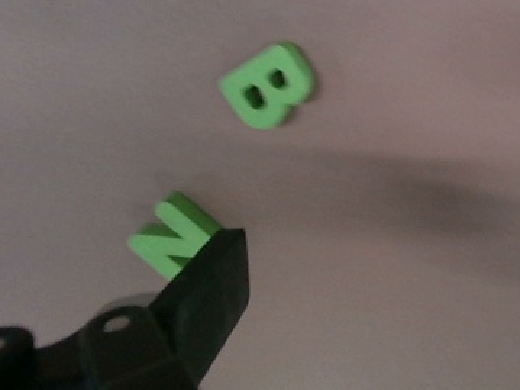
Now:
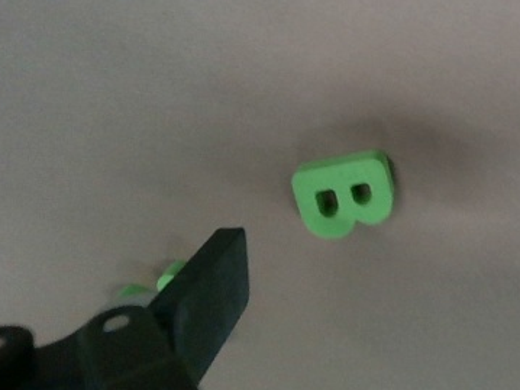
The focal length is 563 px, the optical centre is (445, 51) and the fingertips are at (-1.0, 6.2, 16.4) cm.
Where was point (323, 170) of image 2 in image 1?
[241, 69]
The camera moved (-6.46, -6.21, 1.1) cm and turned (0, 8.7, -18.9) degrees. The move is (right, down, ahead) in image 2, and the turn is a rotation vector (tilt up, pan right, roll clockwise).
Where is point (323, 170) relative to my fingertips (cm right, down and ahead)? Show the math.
Match in image 1: (241, 69)
Lens distortion: small
With the camera's turn undone = (241, 69) rotated by (0, -8.7, 18.9) degrees = (145, -16)
Shift in y = -16 − 170 = -186 px
Pixels from centre = -16 − 51 = -67 px
Depth = (focal length × move down − pixels from centre × move ahead) ÷ shift = (563 × (-6.21) − (-67) × 1.1) ÷ (-186) = (-3496.23 − (-73.7)) ÷ (-186) = -3422.53 ÷ (-186) = 18.4 cm
Right of the camera = (x − centre x) × depth ÷ focal length = (323 − 445) × 18.4 ÷ 563 = -4.0 cm
Down from the camera = (y − centre y) × depth ÷ focal length = (170 − 51) × 18.4 ÷ 563 = 3.9 cm
Offset = (right, down, depth) − fingertips = (-4.0, 3.9, 18.4) − (-1.0, 6.2, 16.4) = (-3.0, -2.3, 2.0) cm
Between the fingers? no
